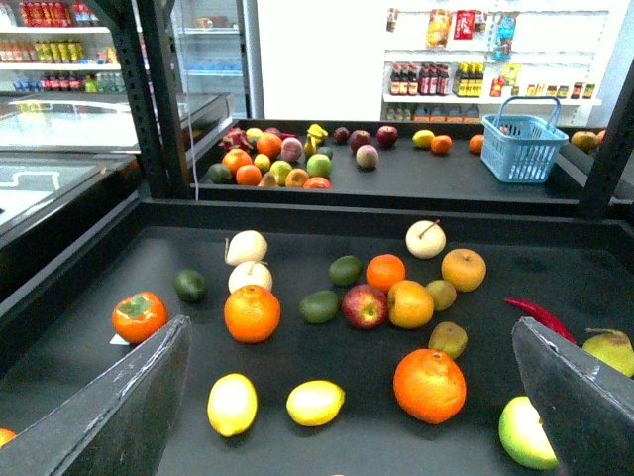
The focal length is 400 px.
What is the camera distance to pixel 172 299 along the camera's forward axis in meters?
0.805

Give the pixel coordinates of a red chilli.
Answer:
[540, 317]

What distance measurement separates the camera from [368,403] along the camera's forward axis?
1.923ft

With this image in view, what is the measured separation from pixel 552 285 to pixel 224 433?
71.0 centimetres

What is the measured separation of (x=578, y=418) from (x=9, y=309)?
0.814m

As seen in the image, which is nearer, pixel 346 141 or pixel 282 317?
pixel 282 317

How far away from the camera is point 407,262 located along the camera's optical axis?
36.01 inches

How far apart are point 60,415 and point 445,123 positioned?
1838mm

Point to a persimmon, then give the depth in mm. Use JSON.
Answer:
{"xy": [140, 315], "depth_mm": 672}

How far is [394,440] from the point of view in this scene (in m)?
0.534

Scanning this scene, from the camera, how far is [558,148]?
4.008ft

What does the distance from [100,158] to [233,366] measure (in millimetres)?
814

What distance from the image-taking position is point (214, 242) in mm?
1013

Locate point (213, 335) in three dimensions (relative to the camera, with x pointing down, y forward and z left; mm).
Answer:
(168, 714, 188)

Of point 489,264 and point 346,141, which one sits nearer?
point 489,264

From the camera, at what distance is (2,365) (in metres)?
0.638

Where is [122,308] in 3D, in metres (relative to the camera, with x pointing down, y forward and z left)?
(0.114, 0.679, 0.337)

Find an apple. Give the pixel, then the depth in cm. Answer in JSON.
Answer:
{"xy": [366, 306], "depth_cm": 70.2}

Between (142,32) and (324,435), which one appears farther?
(142,32)

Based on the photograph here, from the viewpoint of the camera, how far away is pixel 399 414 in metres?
0.569
